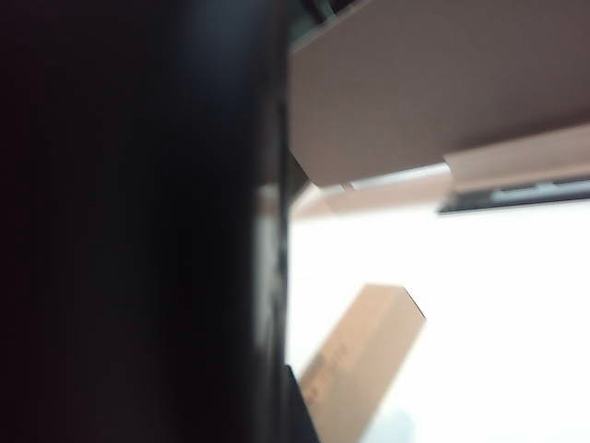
Input: From where the camera sits, does pixel (570, 277) lie nearer than pixel (427, 192)? (Y/N)
Output: Y.
Input: Where along the depth axis is pixel (325, 354), counting from the camera, in cm?
Output: About 49.7 centimetres.
Input: Is the gap between the camera and pixel (435, 101) smaller than 30 centimetres? (Y/N)
Output: N.
Input: Next, the distance between pixel (475, 153) and pixel (343, 256). Use cm.
Output: About 29.3 centimetres.
Input: depth from camera for pixel (304, 90)
Use cm.
Output: About 87.1 centimetres.
Input: what depth is pixel (475, 153) at
Use cm.
Output: About 70.2 centimetres.
